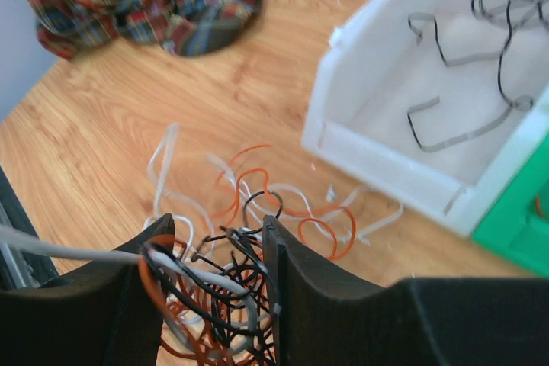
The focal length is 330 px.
1. Would turning the camera left reduce the error in centring the white bin near (x=382, y=74)? Answer in JSON.
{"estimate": "no"}
2. If the image centre were the origin and the x-axis pointed left, would the white bin near (x=382, y=74)'s x value be negative or positive? Answer in JSON.
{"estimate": "negative"}
